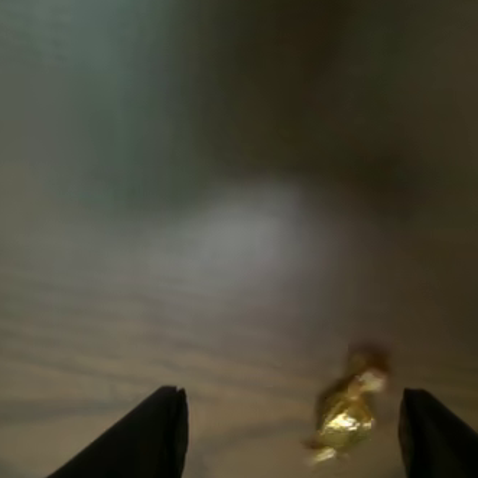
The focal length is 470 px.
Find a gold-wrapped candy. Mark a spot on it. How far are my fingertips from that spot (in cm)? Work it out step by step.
Where the fingertips would meet: pixel (300, 391), depth ≈ 9.9 cm
Gold-wrapped candy: pixel (345, 415), depth ≈ 18.8 cm
Ahead = object depth − fingertip depth = 18.8 − 9.9 = 8.9 cm
Right of the fingertips ≈ 1.8 cm
Down from the fingertips ≈ 3.7 cm
Straight-line distance = √(ahead² + right² + down²) = √(8.9² + 1.8² + 3.7²) = 9.8 cm
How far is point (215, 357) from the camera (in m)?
0.17
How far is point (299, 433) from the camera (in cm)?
19.5
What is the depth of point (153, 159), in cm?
13.7
